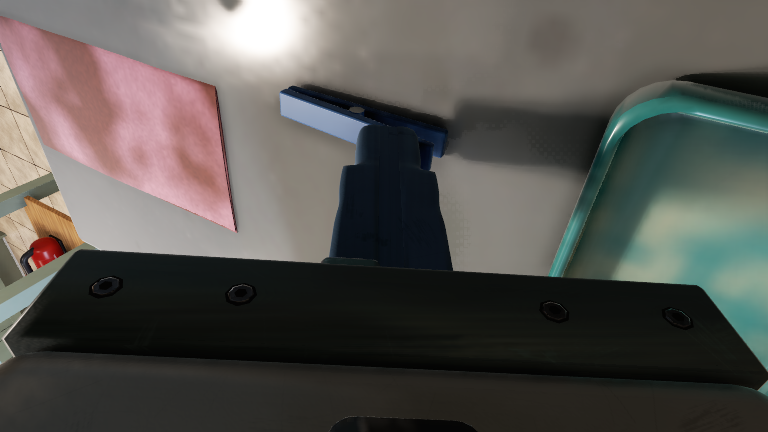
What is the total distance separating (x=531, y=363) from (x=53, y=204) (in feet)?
9.928

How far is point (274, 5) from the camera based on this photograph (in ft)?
0.582

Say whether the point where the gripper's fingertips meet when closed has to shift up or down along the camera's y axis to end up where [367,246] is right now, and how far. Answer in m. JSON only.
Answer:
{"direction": "down", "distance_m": 0.030}

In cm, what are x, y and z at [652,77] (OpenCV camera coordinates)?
(7.7, -4.0, 13.0)

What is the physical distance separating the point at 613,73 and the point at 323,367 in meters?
0.122

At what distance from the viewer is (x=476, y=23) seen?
14.5cm

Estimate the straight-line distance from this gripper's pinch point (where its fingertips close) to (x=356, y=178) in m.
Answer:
0.040

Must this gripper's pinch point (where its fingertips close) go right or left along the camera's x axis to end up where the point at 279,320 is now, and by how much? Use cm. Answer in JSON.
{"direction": "left", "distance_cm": 1.6}

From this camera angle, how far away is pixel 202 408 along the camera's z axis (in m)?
0.055

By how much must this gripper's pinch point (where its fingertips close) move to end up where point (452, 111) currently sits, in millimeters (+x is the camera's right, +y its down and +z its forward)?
(24, -15, 2)

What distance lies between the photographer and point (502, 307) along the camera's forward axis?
0.073 m

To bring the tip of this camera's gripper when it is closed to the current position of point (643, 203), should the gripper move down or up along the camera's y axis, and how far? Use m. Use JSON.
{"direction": "down", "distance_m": 0.019}

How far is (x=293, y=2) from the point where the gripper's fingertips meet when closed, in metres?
0.069

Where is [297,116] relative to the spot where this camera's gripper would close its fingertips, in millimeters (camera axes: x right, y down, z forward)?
(-37, -18, 24)

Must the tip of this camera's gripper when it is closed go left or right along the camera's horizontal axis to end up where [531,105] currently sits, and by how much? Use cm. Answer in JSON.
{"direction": "right", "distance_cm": 4.8}

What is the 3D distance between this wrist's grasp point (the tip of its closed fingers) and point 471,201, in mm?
42

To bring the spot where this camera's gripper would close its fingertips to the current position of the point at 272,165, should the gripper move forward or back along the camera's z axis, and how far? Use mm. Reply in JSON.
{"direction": "forward", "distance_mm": 62}

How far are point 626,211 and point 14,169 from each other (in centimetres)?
315.9

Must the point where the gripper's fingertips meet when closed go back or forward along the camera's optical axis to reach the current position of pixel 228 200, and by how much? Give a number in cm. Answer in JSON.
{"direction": "forward", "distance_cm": 9.1}

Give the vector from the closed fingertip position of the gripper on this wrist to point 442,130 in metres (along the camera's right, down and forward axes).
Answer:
(0.021, -0.008, 0.005)
